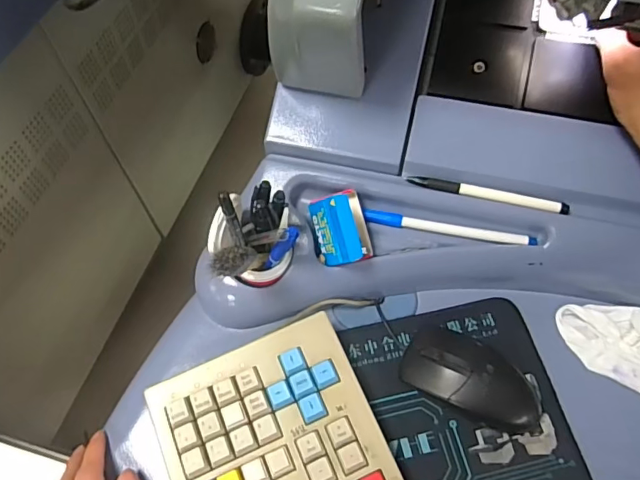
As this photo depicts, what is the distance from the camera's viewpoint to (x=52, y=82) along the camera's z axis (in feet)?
2.478

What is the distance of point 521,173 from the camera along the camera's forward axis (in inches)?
17.36

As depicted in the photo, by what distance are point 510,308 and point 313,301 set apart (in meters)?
0.175

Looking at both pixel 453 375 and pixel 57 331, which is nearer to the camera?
pixel 453 375

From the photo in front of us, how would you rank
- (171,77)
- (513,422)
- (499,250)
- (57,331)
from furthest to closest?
(171,77) > (57,331) > (499,250) > (513,422)

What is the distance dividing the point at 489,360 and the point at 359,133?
219mm

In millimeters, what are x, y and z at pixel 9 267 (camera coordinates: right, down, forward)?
(-479, 43, 773)

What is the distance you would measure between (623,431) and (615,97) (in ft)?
0.861

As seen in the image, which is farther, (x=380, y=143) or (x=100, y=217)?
(x=100, y=217)

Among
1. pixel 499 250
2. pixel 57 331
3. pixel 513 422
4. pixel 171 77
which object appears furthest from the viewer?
pixel 171 77

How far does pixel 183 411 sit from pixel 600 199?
37.5 cm

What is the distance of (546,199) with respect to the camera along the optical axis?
422 mm

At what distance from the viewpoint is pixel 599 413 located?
40.0cm

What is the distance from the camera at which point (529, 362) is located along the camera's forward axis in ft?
1.386

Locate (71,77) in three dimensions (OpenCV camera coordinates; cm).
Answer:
(-39.1, -25.6, 78.9)

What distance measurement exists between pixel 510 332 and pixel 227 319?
24.9 centimetres

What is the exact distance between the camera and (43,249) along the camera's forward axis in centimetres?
83.4

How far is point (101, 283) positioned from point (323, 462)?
79.6 centimetres

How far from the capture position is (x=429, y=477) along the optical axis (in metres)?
0.384

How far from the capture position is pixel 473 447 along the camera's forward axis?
0.393m

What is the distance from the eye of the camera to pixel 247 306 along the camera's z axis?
441 mm

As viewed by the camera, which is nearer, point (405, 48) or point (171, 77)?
point (405, 48)

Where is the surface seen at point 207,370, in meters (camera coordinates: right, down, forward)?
(-0.089, 0.103, 0.395)
